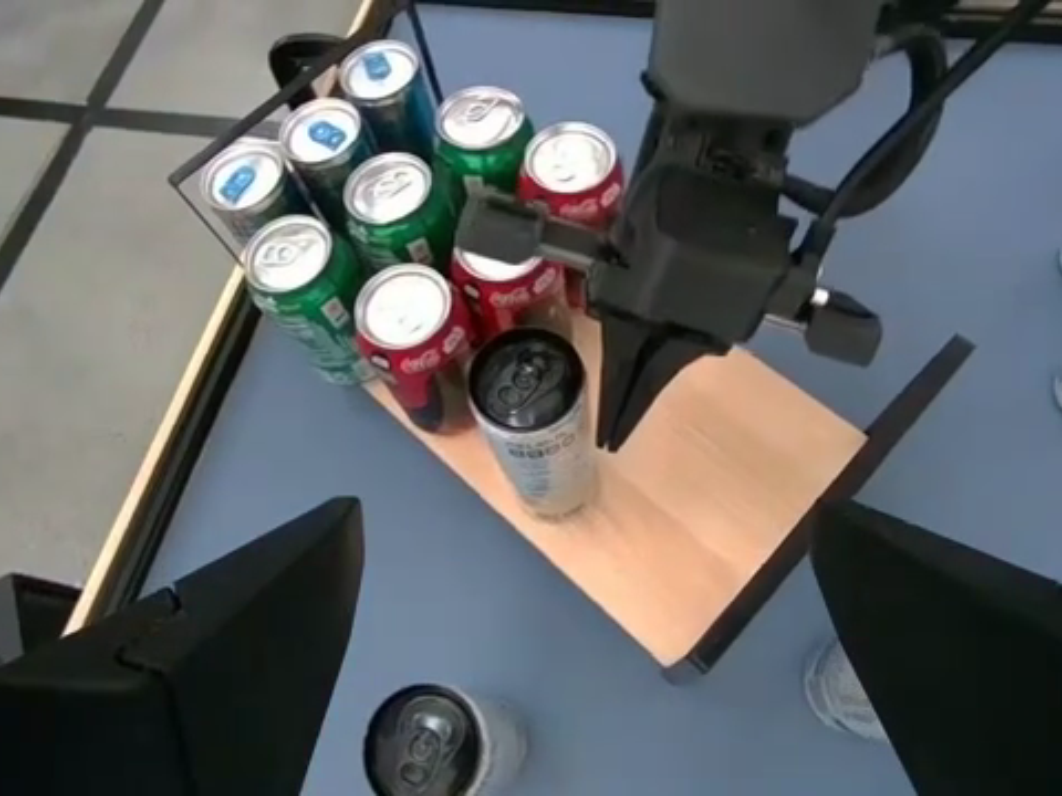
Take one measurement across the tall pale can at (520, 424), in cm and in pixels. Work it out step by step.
Real size ≈ 5.1 cm
Endpoints: (480, 429), (585, 416)
Size in the image = √((585 - 480)² + (429 - 416)²) = 106 px
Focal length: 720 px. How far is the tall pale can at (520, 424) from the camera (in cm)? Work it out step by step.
Distance = focal length · real size / size in the image = 720 · 5.1 / 106 = 34.6 cm
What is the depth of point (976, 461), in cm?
48.9
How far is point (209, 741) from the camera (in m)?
0.065
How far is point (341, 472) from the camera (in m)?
0.543
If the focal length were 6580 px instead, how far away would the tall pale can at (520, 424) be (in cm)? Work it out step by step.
Distance = focal length · real size / size in the image = 6580 · 5.1 / 106 = 316.6 cm
